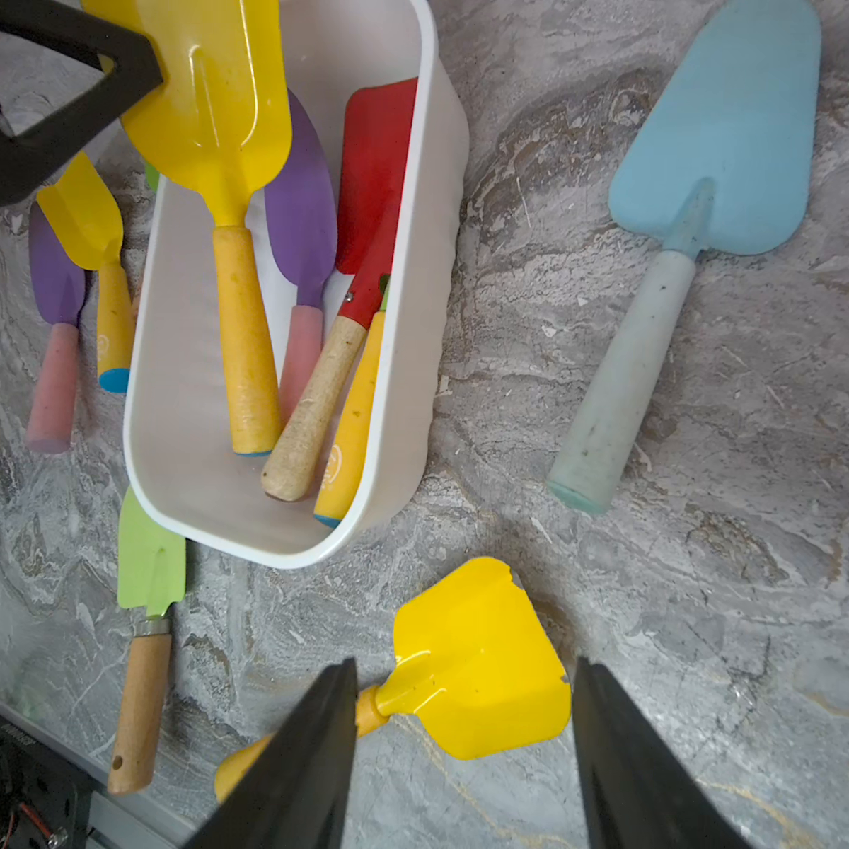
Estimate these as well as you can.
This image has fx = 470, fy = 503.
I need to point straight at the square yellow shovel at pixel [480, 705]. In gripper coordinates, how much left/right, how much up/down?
right 4 mm; down 121 mm
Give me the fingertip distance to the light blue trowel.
212 mm
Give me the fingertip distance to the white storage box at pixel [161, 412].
243 mm
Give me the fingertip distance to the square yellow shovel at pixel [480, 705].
145 mm
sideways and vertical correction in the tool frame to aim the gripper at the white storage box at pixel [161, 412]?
left 170 mm; down 26 mm
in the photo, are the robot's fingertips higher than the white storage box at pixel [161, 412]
no
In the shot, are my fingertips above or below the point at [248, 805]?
above
